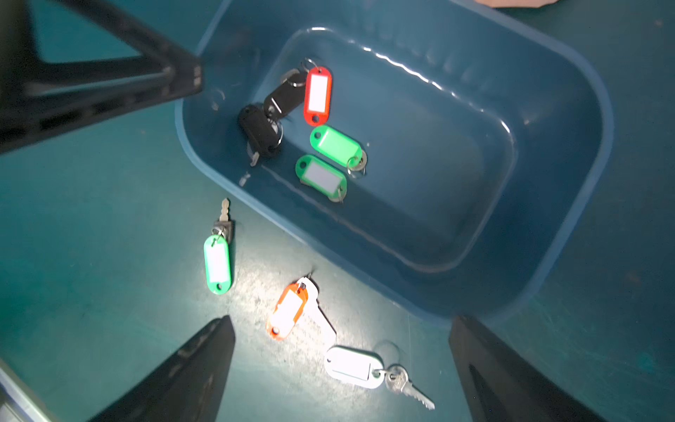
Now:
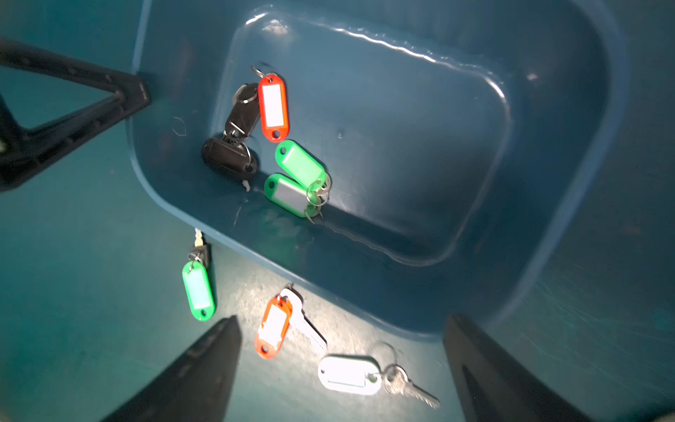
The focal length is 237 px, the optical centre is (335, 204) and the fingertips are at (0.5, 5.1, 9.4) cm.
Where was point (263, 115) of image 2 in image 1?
[307, 99]
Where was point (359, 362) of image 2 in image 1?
[364, 356]
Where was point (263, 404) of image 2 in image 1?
[266, 382]
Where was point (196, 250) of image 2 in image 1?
[221, 225]
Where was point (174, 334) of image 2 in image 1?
[186, 301]
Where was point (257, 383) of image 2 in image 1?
[263, 362]
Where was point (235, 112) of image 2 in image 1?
[279, 91]
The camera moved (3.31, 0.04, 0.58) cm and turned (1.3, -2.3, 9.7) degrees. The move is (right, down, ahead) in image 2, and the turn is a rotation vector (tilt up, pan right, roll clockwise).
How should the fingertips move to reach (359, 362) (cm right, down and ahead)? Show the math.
Match in image 1: (364, 356)
Lens distortion: small
Without the rotation = (364, 356) rotated by (-1.3, 2.3, -9.7) degrees = (400, 357)
Disparity in x = 400 − 359 = 41 px
Pixels from centre = 400 − 335 = 65 px
Depth = (focal length × move right − pixels from centre × move ahead) ÷ disparity = (237 × 3.31 − 65 × 0.58) ÷ 41 = (784.47 − 37.7) ÷ 41 = 746.77 ÷ 41 = 18.2 cm
Right of the camera ≈ 1.8 cm
Down from the camera ≈ 11.3 cm
Offset = (right, down, depth) − fingertips = (1.8, 11.3, 18.2) − (0.5, 5.1, 9.4) = (1.3, 6.2, 8.8) cm
Is that point where the fingertips would close? no
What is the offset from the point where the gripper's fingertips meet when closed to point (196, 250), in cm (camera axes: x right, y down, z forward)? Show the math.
Match in image 1: (221, 225)
Lens distortion: small
Without the rotation = (221, 225) rotated by (-1.3, 2.3, -9.7) degrees = (238, 248)
Disparity in x = 238 − 196 = 42 px
Pixels from centre = 238 − 335 = -97 px
Depth = (focal length × move right − pixels from centre × move ahead) ÷ disparity = (237 × 3.31 − (-97) × 0.58) ÷ 42 = (784.47 − (-56.26)) ÷ 42 = 840.73 ÷ 42 = 20.0 cm
Right of the camera ≈ -11.8 cm
Down from the camera ≈ 3.6 cm
Offset = (right, down, depth) − fingertips = (-11.8, 3.6, 20.0) − (0.5, 5.1, 9.4) = (-12.3, -1.5, 10.6) cm
Is that point where the fingertips would close? no
